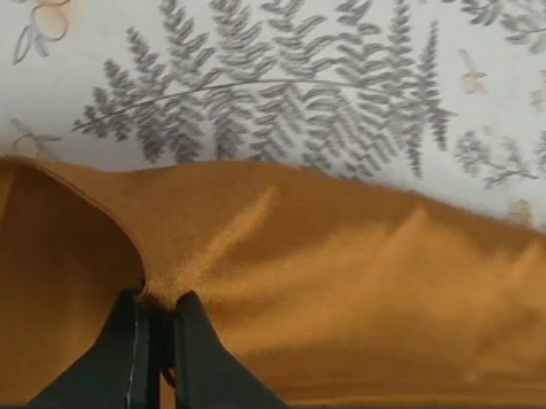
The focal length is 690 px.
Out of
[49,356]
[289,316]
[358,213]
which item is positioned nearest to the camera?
[49,356]

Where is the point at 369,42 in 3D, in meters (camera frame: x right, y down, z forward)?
(0.033, -0.057, 0.253)

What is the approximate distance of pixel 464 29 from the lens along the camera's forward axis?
28.9cm

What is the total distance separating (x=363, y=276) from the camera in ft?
0.730

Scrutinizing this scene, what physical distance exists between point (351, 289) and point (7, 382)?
0.107m

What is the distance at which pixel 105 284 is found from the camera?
0.571ft

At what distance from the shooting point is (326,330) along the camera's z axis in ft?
0.722

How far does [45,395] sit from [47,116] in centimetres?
10.2

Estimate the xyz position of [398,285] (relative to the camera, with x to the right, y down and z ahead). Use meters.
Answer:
(0.041, 0.027, 0.238)

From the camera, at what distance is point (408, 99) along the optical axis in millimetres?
266

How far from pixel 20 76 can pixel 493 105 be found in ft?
0.671

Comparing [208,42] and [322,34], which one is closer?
[208,42]

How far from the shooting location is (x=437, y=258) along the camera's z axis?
0.820 ft

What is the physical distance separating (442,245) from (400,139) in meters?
0.042

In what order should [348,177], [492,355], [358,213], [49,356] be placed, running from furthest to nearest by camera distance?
1. [492,355]
2. [348,177]
3. [358,213]
4. [49,356]

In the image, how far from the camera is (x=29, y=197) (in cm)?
16.5

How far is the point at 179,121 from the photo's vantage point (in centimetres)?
19.8

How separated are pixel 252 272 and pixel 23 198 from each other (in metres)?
0.061

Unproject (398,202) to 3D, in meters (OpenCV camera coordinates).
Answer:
(0.042, -0.001, 0.247)

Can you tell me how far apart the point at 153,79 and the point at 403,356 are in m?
0.133

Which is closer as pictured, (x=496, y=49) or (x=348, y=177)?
(x=348, y=177)

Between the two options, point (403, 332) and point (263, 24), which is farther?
point (403, 332)

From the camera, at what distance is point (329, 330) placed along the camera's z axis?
221 millimetres
